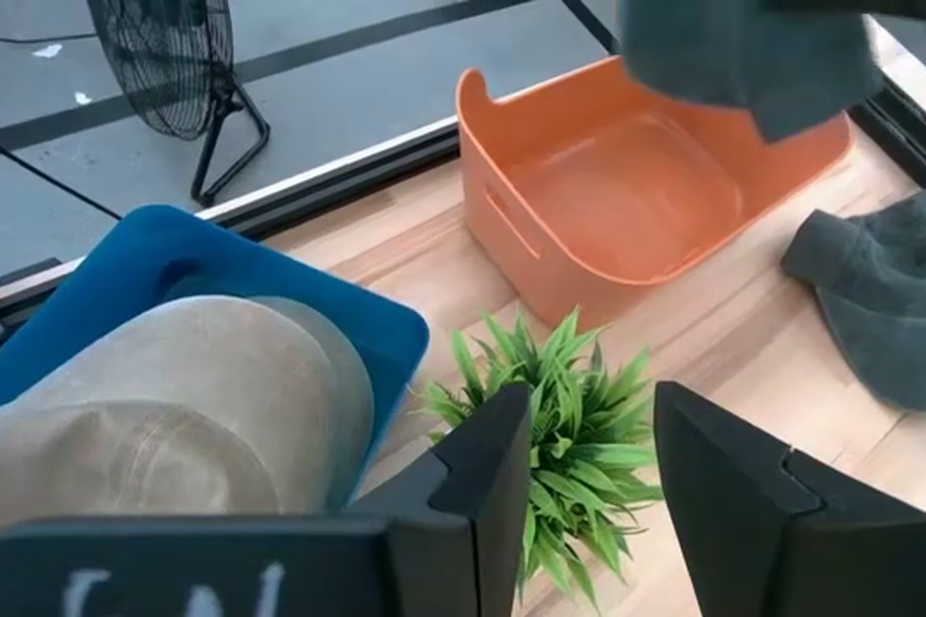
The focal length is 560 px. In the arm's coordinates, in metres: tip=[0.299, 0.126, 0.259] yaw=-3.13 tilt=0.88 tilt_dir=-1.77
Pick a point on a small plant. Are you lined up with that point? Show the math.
Small plant: pixel (549, 427)
Where the gripper would land if lowered straight down: (453, 555)
Error right in the picture ≈ 0.025 m
Error up in the picture ≈ 0.042 m
Picture right, in the arm's axes = (cos(yaw), sin(yaw)) = (cos(-3.13), sin(-3.13)) = (-1.000, -0.012)
Picture up, in the arm's axes = (-sin(yaw), cos(yaw)) = (0.012, -1.000)
Move = error right × picture right + error up × picture up = 0.025 × (-1.000, -0.012) + 0.042 × (0.012, -1.000) = (-0.024, -0.042) m
Goal = tip + move = (0.299, 0.126) + (-0.024, -0.042) = (0.275, 0.084) m
Distance to move = √((-0.024)² + (-0.042)²) = 0.048 m
Lined up (within 0.02 m)? 0.048 ≥ 0.02, so no
